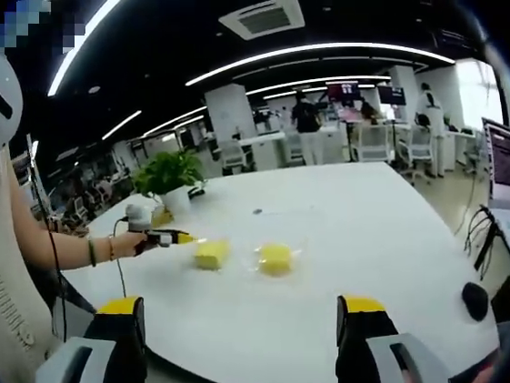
The square yellow silicone block at (211, 255): how wide (inches)? Answer: Roughly 3.6 inches.
Tell me how far into the scene the potted plant sits, measured from the camera. In inches, please. Answer: Roughly 34.4 inches.
Depth to the square yellow silicone block at (211, 255), please. In inches, please. Answer: Roughly 19.8 inches.
